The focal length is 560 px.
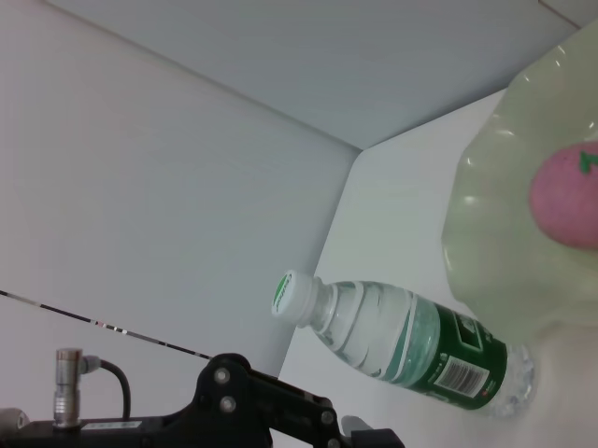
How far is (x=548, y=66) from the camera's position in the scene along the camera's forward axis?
412 mm

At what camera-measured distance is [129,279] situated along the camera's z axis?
0.74m

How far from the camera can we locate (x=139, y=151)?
74.7 cm

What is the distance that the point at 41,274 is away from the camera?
0.71 m

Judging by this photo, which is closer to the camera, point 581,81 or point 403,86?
point 581,81

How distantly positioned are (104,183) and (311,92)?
0.29 m

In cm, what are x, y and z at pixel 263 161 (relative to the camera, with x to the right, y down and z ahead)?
(-5.9, -9.2, 80.2)

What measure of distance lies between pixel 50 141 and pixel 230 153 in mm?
225

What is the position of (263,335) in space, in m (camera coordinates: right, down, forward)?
(-0.060, 0.157, 0.805)

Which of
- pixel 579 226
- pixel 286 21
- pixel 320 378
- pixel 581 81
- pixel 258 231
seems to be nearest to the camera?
pixel 579 226

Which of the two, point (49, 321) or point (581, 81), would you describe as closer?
point (581, 81)

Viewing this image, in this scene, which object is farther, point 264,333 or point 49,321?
point 264,333

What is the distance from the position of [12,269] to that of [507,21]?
24.18 inches

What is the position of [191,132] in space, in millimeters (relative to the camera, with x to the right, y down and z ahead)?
(-155, -127, 768)

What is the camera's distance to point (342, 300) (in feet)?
1.13

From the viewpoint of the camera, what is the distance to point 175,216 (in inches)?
30.04

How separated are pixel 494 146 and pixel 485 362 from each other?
172 millimetres

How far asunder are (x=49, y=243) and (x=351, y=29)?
450mm

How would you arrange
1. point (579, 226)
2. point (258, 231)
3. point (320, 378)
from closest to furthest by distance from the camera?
point (579, 226) → point (320, 378) → point (258, 231)

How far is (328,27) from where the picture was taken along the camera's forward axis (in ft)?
1.85

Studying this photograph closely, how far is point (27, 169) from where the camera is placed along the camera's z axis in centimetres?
70.2

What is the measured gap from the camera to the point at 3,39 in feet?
2.27

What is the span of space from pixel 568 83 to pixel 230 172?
48.1cm
